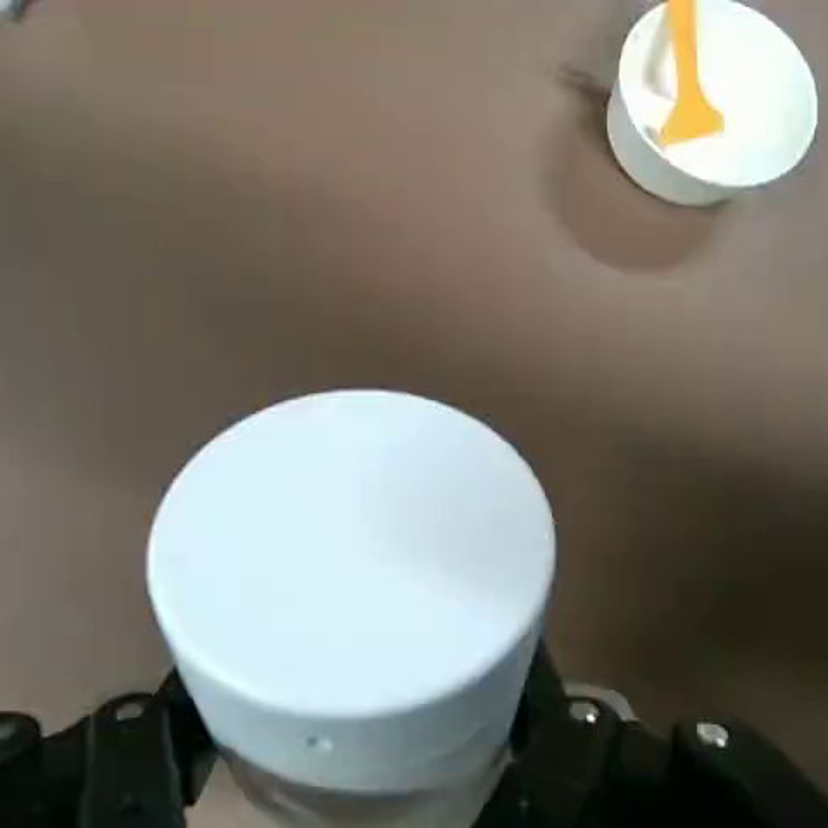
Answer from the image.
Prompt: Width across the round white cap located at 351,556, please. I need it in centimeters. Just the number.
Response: 5.4

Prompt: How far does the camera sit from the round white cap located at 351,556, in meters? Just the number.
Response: 0.091

